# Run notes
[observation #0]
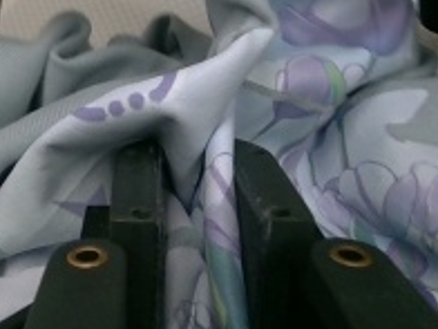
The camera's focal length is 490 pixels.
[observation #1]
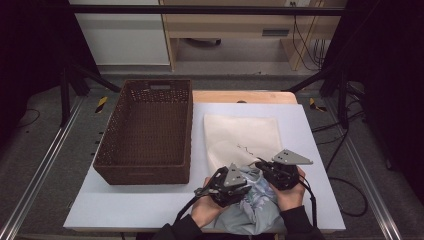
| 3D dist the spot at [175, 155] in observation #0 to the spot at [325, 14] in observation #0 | 7 centimeters |
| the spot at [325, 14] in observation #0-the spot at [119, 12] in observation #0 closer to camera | the spot at [325, 14] in observation #0 |
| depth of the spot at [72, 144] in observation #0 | 9 centimeters |
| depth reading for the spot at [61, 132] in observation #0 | 8 centimeters |
